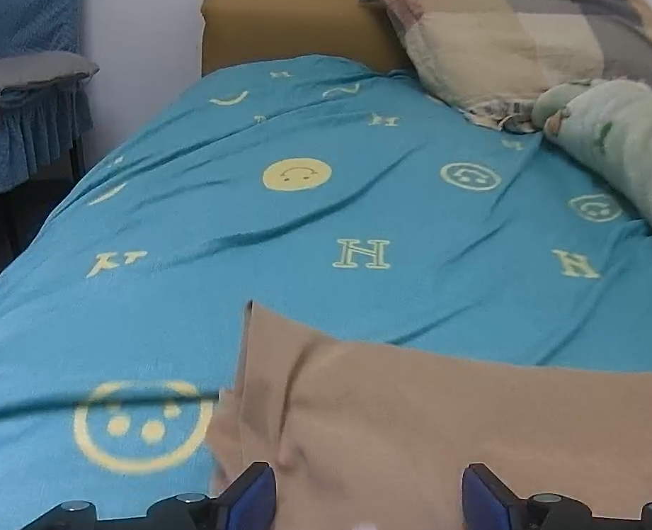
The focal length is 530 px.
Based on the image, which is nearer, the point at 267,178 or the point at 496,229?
the point at 496,229

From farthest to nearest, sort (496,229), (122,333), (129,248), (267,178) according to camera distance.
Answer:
(267,178), (496,229), (129,248), (122,333)

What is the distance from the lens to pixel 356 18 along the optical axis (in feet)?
3.165

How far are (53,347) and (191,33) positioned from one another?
101.5 centimetres

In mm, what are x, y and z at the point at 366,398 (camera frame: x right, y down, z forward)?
(17, 55, 214)

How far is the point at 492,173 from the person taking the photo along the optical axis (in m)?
0.586

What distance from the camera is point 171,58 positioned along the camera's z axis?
3.731 feet

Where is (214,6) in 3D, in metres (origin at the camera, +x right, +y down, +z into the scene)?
(-0.234, -0.539, 0.979)

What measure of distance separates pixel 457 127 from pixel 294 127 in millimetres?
251

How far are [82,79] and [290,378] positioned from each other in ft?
3.424

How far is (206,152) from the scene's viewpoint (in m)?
0.549

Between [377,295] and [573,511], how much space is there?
26.8cm

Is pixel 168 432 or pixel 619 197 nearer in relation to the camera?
pixel 168 432

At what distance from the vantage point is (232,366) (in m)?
0.280

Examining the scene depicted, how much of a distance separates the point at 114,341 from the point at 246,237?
0.443 feet

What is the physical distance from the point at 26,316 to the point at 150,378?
4.90 inches

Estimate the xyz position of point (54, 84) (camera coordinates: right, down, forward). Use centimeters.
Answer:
(-55.1, -38.3, 92.9)

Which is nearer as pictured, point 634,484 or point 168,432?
point 634,484

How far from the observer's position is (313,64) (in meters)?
0.934

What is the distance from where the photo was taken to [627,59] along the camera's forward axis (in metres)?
0.890

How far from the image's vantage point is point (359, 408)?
0.210 m

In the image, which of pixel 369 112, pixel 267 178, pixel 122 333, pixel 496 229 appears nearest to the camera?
pixel 122 333

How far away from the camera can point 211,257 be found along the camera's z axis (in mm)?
379
